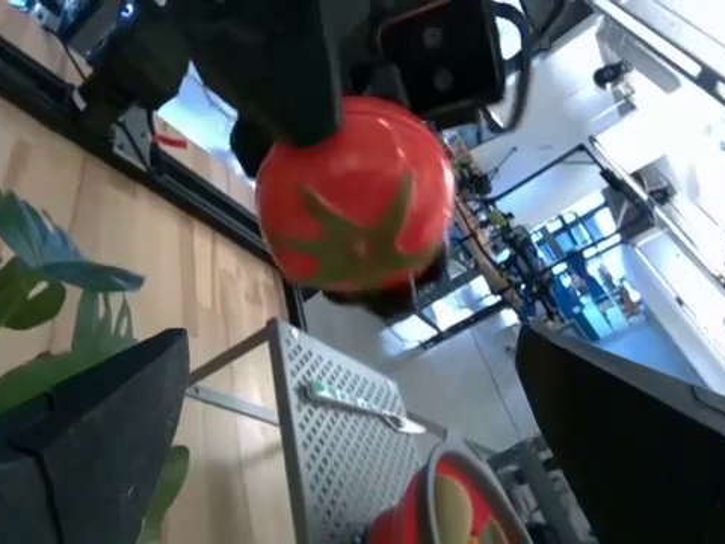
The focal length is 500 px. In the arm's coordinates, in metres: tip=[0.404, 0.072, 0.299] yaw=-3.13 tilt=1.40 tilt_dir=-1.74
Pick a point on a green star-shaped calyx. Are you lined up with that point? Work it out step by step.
Green star-shaped calyx: pixel (357, 250)
Going straight down, the gripper lands: below the image
Error right in the image ~ -0.011 m
Error up in the image ~ 0.022 m
Image right, in the arm's axes = (cos(yaw), sin(yaw)) = (cos(-3.13), sin(-3.13)) = (-1.000, -0.012)
Image up, in the arm's axes = (-sin(yaw), cos(yaw)) = (0.012, -1.000)
Move = error right * image right + error up * image up = -0.011 * (-1.000, -0.012) + 0.022 * (0.012, -1.000) = (0.011, -0.022) m
Target = tip + move = (0.404, 0.072) + (0.011, -0.022) = (0.415, 0.050) m
Length of the move = sqrt(0.011**2 + (-0.022)**2) = 0.025 m
Lined up (within 0.02 m)? 0.025 >= 0.02, so no
